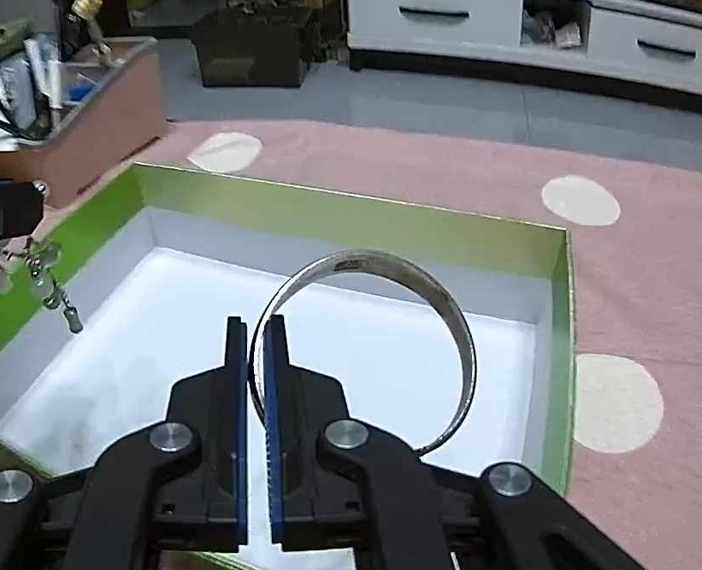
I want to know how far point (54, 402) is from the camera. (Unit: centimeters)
26.1
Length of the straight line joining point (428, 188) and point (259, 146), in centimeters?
16.4
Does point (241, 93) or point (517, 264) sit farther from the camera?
point (241, 93)
